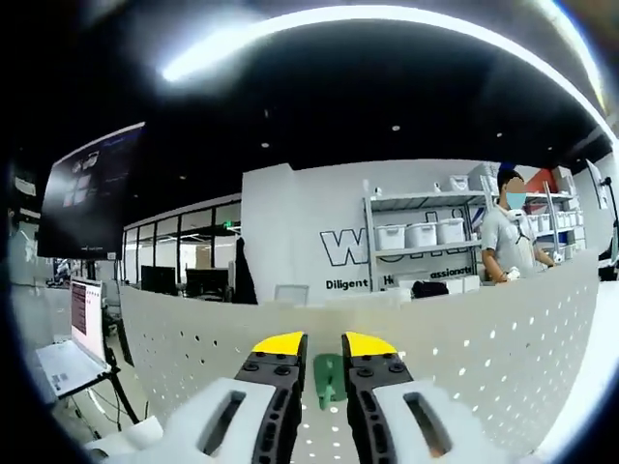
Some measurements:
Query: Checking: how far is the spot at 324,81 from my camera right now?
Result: Approximately 154.6 cm.
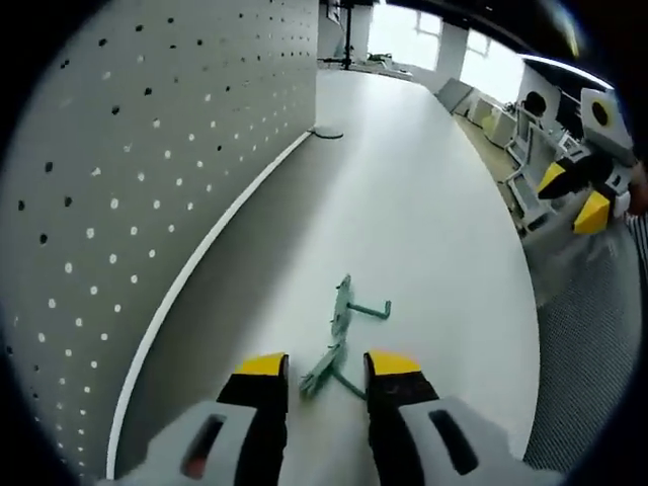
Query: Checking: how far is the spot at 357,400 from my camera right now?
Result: Approximately 11.8 cm.
